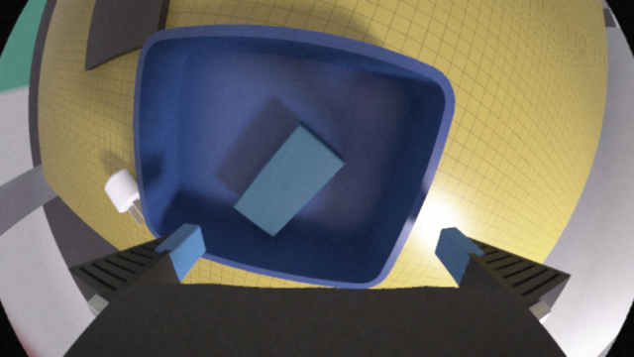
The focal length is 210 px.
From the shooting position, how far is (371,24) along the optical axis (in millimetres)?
94

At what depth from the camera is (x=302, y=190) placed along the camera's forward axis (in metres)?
0.109

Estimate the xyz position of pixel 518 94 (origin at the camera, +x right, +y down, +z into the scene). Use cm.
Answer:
(15.5, -6.4, 10.0)

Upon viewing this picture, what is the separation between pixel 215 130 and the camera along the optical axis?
115 millimetres

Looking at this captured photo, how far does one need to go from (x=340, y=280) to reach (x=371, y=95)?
0.341ft

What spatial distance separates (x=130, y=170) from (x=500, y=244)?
353 millimetres

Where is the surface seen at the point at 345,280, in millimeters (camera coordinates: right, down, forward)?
(16, 58, 109)

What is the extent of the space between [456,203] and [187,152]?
0.632 ft

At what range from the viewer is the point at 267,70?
10.3cm

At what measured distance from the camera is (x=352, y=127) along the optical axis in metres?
0.113

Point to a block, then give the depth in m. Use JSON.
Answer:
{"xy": [289, 179], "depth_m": 0.107}

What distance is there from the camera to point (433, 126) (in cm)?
8.2

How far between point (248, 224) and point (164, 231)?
0.058 m

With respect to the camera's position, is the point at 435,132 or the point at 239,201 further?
the point at 239,201

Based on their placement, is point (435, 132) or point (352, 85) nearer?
point (435, 132)

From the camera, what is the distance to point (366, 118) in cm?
11.1

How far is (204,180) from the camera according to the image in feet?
0.417

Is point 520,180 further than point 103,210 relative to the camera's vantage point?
No

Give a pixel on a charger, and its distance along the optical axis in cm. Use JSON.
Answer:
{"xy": [125, 193], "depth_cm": 11.4}

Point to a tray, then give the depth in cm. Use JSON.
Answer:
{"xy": [249, 115], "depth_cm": 11.2}
